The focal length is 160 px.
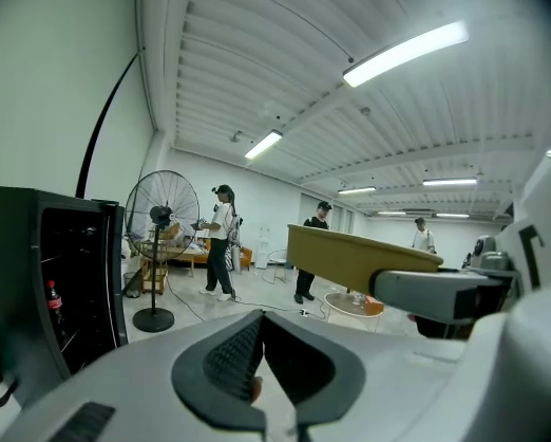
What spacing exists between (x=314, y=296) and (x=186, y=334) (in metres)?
3.219

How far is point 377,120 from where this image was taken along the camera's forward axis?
2.049m

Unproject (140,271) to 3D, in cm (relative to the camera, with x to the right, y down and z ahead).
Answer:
(-211.5, 77.3, 192.8)

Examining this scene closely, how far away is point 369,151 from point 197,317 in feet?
13.228

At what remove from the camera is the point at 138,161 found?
76.84 inches

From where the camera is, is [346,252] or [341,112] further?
[341,112]

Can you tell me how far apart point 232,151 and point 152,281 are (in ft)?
11.565

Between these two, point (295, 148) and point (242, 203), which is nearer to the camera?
point (295, 148)

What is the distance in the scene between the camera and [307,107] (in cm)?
215.9

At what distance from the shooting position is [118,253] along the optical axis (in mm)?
445

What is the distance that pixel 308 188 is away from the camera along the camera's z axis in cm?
510.6

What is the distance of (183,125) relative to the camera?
271.4 centimetres

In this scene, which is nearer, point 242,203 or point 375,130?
point 375,130

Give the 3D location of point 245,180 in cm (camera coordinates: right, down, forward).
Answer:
(-81.4, -113.1, 428.4)

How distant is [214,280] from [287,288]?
1531mm

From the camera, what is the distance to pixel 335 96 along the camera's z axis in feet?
5.648

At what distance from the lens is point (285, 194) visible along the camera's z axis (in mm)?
4912
